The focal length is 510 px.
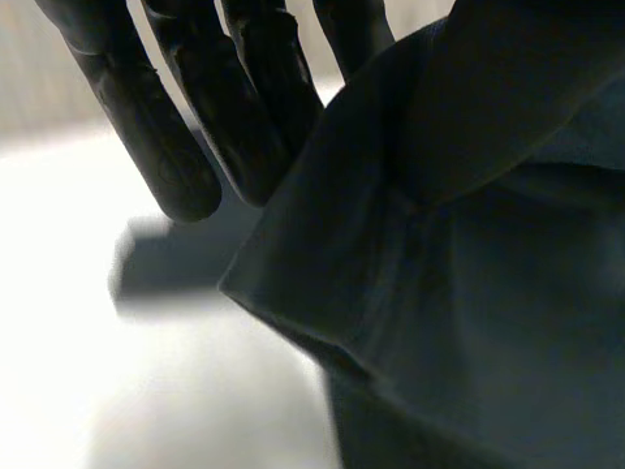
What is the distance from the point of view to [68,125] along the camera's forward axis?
664 mm

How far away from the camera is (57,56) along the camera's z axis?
24.54 inches

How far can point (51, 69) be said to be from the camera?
0.627 metres

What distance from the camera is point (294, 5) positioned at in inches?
26.81

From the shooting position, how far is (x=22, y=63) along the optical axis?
615 mm

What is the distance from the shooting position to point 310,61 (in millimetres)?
724

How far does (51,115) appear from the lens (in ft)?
2.139

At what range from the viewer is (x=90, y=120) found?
669 millimetres

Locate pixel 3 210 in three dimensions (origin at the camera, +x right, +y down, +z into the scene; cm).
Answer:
(-29.2, -2.3, 48.5)

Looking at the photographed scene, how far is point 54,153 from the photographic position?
623 mm

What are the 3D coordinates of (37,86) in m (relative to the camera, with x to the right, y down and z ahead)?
(-0.342, -0.184, 0.632)
